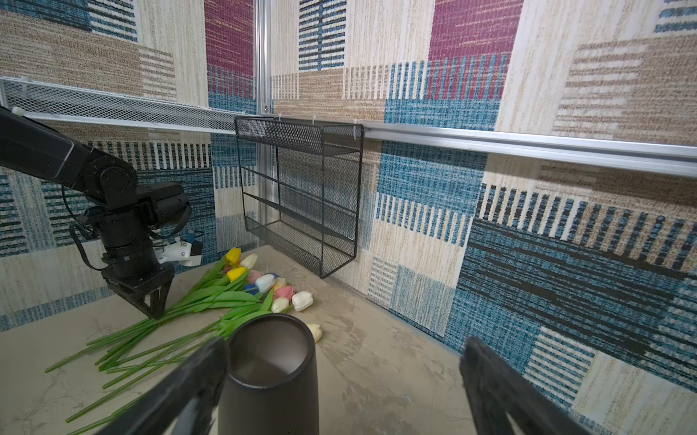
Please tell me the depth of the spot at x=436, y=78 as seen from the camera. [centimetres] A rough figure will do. 45 cm
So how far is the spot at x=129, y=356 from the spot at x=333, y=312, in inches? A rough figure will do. 14 in
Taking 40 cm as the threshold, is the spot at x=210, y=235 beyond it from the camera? yes
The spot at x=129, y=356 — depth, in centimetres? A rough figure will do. 41 cm
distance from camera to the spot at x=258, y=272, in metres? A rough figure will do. 0.62 m
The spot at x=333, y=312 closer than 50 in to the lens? yes
